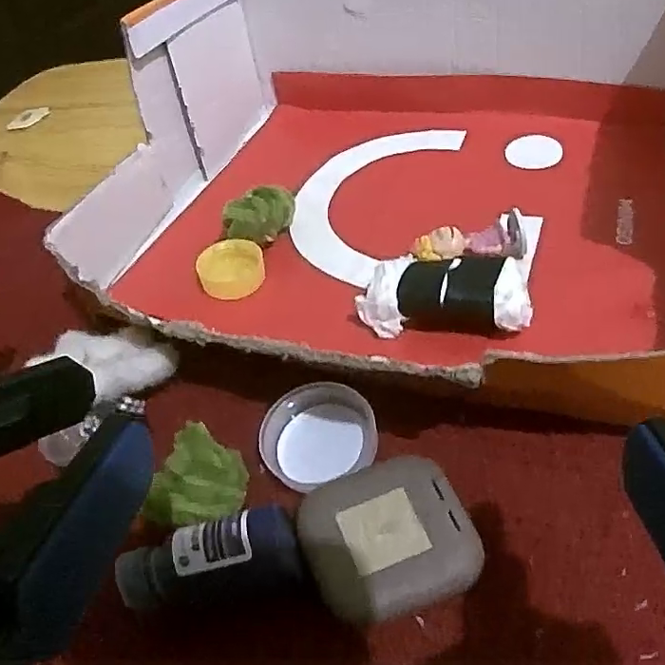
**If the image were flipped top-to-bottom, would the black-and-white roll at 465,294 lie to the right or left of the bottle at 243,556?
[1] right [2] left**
1

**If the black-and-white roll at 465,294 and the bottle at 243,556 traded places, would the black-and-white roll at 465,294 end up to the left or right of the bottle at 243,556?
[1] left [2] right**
1

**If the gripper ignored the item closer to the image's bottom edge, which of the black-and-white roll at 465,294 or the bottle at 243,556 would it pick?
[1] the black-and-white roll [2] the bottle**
1

